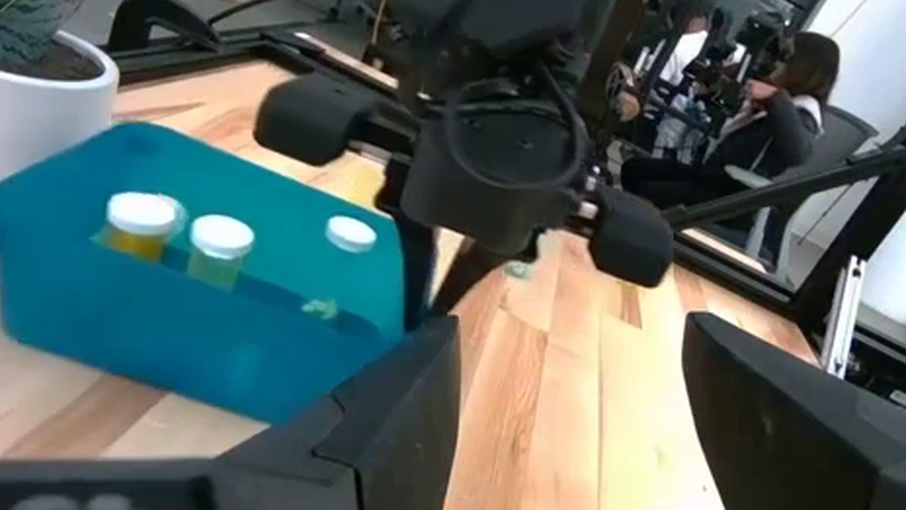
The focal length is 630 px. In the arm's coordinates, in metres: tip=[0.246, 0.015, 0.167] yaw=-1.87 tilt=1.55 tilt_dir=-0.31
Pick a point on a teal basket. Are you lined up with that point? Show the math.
Teal basket: pixel (229, 346)
Spot straight below the gripper: below the picture
Offset right in the picture ≈ -0.086 m
Offset up in the picture ≈ 0.146 m
Picture right, in the arm's axes = (cos(yaw), sin(yaw)) = (cos(-1.87), sin(-1.87)) = (-0.295, -0.956)
Picture up, in the arm's axes = (-sin(yaw), cos(yaw)) = (0.956, -0.295)
Move = offset right * picture right + offset up * picture up = -0.086 * (-0.295, -0.956) + 0.146 * (0.956, -0.295) = (0.165, 0.039) m
New position = tip + move = (0.246, 0.015) + (0.165, 0.039) = (0.411, 0.054) m
Distance to move = sqrt(0.165^2 + 0.039^2) = 0.170 m
Lined up (within 0.02 m)? 0.170 >= 0.02, so no
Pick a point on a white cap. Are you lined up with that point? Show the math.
White cap: pixel (350, 233)
Spot straight below the gripper: below the picture
Offset right in the picture ≈ -0.066 m
Offset up in the picture ≈ 0.245 m
Picture right, in the arm's axes = (cos(yaw), sin(yaw)) = (cos(-1.87), sin(-1.87)) = (-0.295, -0.956)
Picture up, in the arm's axes = (-sin(yaw), cos(yaw)) = (0.956, -0.295)
Move = offset right * picture right + offset up * picture up = -0.066 * (-0.295, -0.956) + 0.245 * (0.956, -0.295) = (0.254, -0.009) m
New position = tip + move = (0.246, 0.015) + (0.254, -0.009) = (0.500, 0.006) m
Distance to move = sqrt(0.254^2 + (-0.009)^2) = 0.254 m
Lined up (within 0.02 m)? 0.254 >= 0.02, so no
